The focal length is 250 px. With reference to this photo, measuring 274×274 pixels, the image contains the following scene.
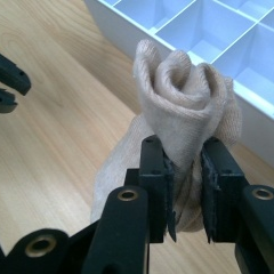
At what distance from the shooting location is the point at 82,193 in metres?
0.237

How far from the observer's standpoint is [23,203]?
0.248 metres

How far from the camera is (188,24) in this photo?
0.800 ft

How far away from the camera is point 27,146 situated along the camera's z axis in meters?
0.275

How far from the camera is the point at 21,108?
30.1 cm

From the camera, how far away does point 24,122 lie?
29.1 centimetres

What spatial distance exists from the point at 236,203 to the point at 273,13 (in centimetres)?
21.0

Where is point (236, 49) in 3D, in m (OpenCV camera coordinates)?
(0.086, -0.076, 0.207)

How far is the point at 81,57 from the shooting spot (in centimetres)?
31.3

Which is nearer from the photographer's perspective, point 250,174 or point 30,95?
point 250,174

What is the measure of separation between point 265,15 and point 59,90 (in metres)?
0.226

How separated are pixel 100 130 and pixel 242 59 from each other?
0.155 metres

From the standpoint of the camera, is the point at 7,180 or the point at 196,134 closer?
the point at 196,134

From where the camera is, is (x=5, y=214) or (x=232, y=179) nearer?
(x=232, y=179)

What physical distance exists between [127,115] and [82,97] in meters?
0.061

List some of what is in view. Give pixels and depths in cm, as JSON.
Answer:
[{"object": "rolled beige sock", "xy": [185, 102], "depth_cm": 8.1}]

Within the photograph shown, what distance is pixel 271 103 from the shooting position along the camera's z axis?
0.223m

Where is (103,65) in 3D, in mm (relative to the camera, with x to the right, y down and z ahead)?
(-39, -85, 299)
